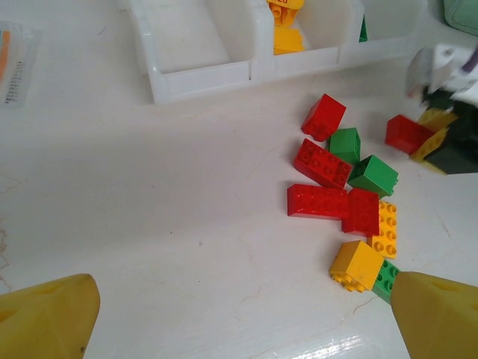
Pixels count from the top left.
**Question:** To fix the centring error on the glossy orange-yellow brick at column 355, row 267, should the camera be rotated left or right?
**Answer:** Right

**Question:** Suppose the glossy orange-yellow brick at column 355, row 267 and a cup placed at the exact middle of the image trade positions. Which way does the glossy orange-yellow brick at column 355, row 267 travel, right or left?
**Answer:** Left

